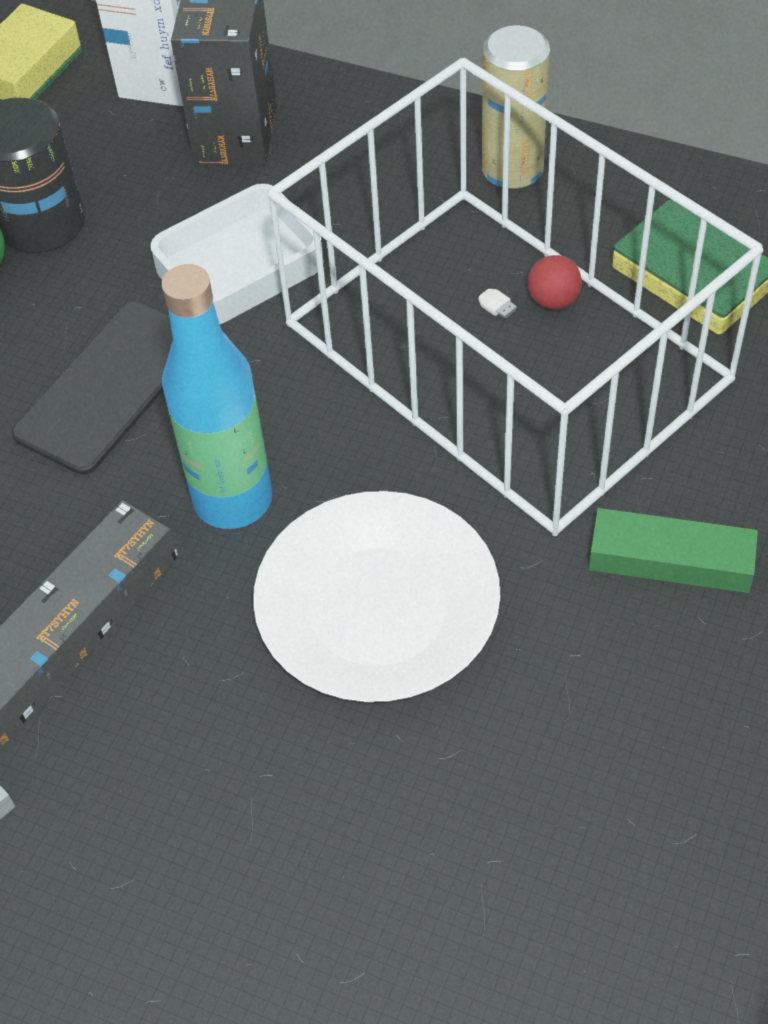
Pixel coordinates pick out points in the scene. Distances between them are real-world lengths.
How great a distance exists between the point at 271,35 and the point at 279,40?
0.059ft

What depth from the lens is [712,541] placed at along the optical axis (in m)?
1.091

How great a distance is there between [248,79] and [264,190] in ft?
0.297

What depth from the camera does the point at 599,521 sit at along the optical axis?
1105 mm

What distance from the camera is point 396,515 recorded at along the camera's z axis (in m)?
1.126

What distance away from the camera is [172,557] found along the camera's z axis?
3.691 ft

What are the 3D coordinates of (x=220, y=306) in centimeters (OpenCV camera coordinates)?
(-13.0, -16.4, 124.4)

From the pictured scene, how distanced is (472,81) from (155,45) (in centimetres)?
103.8

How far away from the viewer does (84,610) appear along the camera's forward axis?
1065 mm

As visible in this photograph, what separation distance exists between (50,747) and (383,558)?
0.266m

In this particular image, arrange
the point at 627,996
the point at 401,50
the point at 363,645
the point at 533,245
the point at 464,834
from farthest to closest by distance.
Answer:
the point at 401,50 → the point at 533,245 → the point at 363,645 → the point at 464,834 → the point at 627,996

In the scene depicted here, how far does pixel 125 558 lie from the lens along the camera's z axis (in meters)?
1.088

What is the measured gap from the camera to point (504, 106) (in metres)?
1.255

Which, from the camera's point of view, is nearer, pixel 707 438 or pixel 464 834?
pixel 464 834

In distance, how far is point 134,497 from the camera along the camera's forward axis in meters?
1.165

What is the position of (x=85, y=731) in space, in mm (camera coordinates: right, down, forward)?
(-202, 149, 1055)

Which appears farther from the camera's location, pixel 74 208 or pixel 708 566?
pixel 74 208
